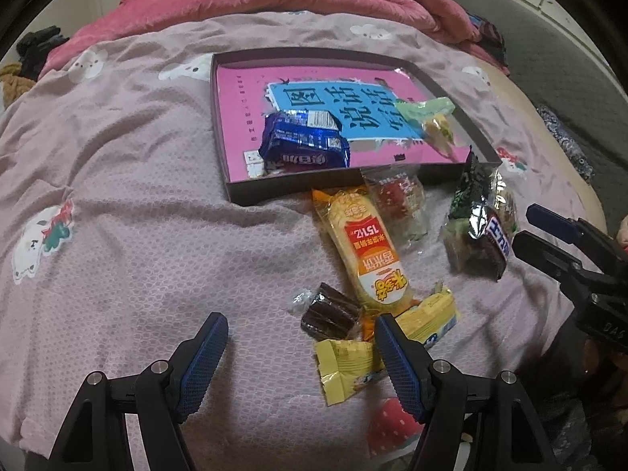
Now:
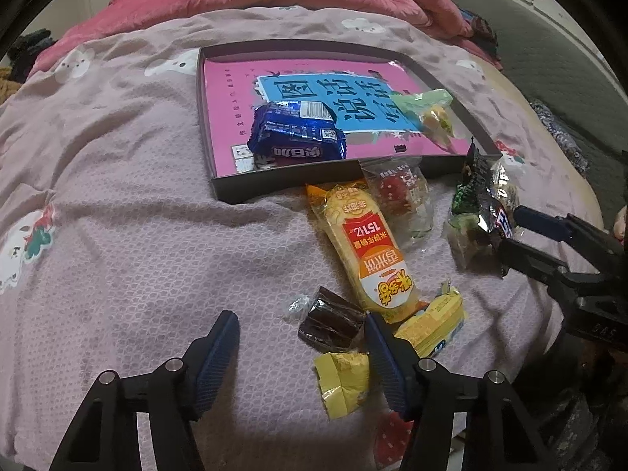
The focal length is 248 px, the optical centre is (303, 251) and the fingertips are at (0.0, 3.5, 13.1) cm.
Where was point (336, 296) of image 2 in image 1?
[335, 292]
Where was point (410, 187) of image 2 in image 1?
[407, 194]
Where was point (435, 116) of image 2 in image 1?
[436, 125]
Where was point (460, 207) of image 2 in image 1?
[457, 212]
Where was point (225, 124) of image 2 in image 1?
[237, 130]
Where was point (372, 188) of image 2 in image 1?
[373, 194]
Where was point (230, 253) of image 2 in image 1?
[241, 250]
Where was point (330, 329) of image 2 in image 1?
[329, 320]
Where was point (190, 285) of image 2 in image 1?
[205, 278]
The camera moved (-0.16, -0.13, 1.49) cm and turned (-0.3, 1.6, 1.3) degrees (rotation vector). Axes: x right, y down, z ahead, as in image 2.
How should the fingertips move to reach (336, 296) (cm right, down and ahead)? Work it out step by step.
Same point in image 1: (335, 292)
Lens distortion: small
Corrected for the turn = (335, 292) rotated by (0.3, -1.6, -1.3) degrees = (329, 290)
Disparity in x = 329 − 336 = -7 px, too small to triangulate
Estimated depth ≈ 12.6 cm
Right of the camera = (x − centre x) × depth ÷ focal length = (336 − 303) × 12.6 ÷ 248 = 1.7 cm
Down from the camera = (y − centre y) × depth ÷ focal length = (296 − 251) × 12.6 ÷ 248 = 2.3 cm
Offset = (right, down, depth) − fingertips = (1.7, 2.3, 12.6) − (0.0, 3.5, 13.1) = (1.7, -1.2, -0.5) cm
Between the fingers? maybe
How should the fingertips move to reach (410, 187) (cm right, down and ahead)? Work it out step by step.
Same point in image 1: (407, 194)
Lens distortion: too large to triangulate
Estimated depth ≈ 13.9 cm
Right of the camera ≈ 6.6 cm
Down from the camera ≈ -3.9 cm
Offset = (right, down, depth) − fingertips = (6.6, -3.9, 13.9) − (0.0, 3.5, 13.1) = (6.6, -7.4, 0.8) cm
Between the fingers? no
